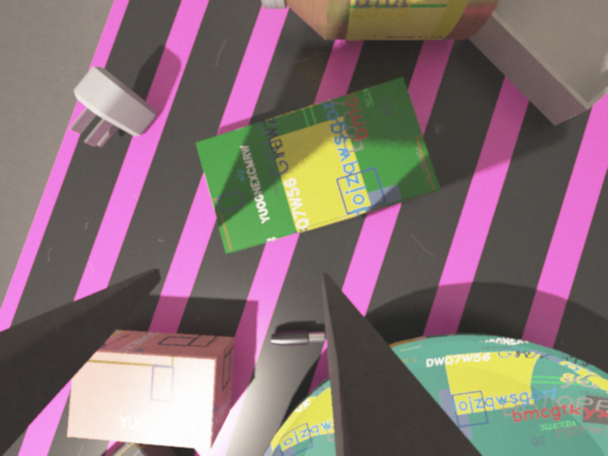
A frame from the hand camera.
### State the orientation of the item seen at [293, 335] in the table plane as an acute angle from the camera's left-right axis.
About 4 deg.

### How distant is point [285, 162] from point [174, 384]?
About 13.8 centimeters.

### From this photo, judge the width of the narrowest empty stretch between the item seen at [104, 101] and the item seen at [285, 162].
About 4.2 centimeters.

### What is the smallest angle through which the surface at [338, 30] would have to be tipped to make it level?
About 79 deg.

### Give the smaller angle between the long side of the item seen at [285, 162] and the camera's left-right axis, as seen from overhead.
About 16 deg.

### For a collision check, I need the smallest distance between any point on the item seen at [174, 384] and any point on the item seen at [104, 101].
About 11.8 centimeters.

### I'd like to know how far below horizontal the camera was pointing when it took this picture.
About 86 deg.

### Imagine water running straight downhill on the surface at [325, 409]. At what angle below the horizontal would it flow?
About 28 deg.

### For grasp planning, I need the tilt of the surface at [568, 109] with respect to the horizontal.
About 90 deg.

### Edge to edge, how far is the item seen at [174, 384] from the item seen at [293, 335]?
About 2.6 centimeters.

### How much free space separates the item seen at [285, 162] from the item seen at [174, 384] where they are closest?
About 5.6 centimeters.

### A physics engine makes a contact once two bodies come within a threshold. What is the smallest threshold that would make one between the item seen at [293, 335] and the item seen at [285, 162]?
About 5.7 centimeters.

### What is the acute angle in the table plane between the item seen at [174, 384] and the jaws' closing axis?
About 1 deg.

